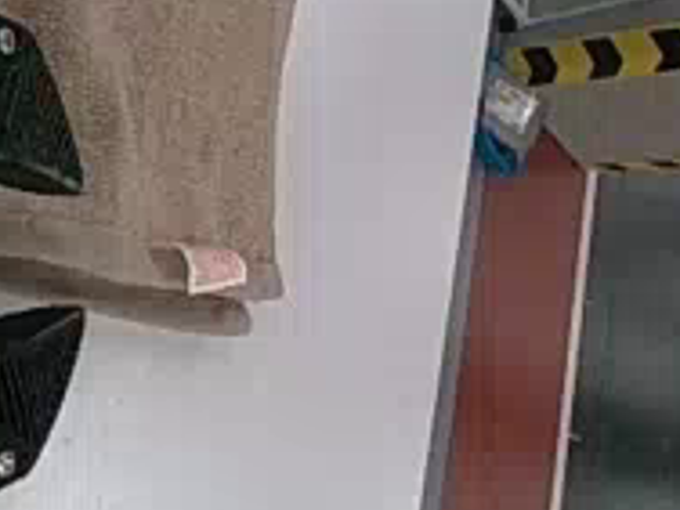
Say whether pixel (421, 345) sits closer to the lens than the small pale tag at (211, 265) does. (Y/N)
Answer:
N
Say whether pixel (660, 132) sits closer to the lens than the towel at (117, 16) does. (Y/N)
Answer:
N
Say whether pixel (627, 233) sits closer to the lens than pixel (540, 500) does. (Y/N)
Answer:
N
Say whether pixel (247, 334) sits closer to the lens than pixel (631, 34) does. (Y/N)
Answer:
Y
